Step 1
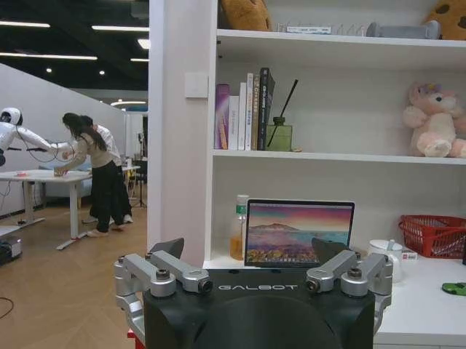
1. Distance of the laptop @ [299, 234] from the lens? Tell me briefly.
That's 0.80m.
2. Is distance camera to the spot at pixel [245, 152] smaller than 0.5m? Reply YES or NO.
NO.
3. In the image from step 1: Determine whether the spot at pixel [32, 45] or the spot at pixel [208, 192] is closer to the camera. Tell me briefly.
Going with the spot at pixel [208, 192].
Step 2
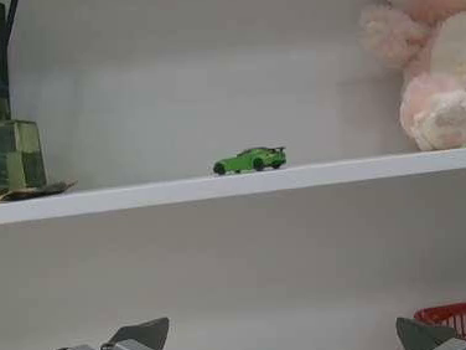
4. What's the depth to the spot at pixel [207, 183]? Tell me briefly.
0.45m, roughly.
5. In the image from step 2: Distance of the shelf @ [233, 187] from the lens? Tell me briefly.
About 0.45m.
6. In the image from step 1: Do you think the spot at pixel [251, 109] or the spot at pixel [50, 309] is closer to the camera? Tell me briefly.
The nearer one is the spot at pixel [251, 109].
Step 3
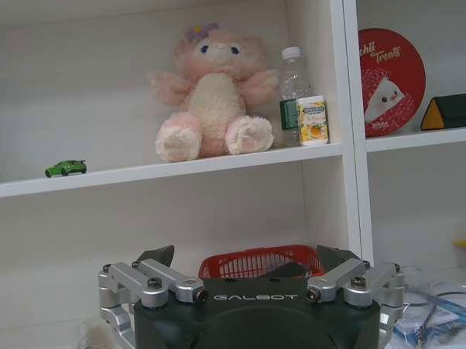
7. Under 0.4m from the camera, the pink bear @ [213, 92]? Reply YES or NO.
NO.
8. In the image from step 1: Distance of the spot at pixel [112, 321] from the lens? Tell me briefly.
Roughly 1.79m.
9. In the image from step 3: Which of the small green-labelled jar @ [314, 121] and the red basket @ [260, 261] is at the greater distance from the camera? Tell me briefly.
It would be the red basket.
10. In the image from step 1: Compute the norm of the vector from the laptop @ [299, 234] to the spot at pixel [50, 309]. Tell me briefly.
It comes to 1.94m.
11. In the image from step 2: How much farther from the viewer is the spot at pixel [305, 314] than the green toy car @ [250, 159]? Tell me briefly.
Looks like 0.18m.
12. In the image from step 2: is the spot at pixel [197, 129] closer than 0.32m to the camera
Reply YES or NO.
NO.
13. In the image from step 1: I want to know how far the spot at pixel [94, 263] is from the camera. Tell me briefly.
2.65m or so.
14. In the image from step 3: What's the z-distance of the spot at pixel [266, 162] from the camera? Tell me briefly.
About 0.46m from the camera.
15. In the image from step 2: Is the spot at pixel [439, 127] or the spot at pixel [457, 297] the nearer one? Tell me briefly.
Closer: the spot at pixel [439, 127]
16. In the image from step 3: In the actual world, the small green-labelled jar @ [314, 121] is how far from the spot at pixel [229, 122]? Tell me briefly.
Roughly 0.15m.
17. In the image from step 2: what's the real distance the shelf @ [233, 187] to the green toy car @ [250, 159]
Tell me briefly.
I get 0.07m.
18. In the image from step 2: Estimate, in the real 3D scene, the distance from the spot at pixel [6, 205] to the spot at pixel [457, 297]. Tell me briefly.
Straight line: 0.60m.
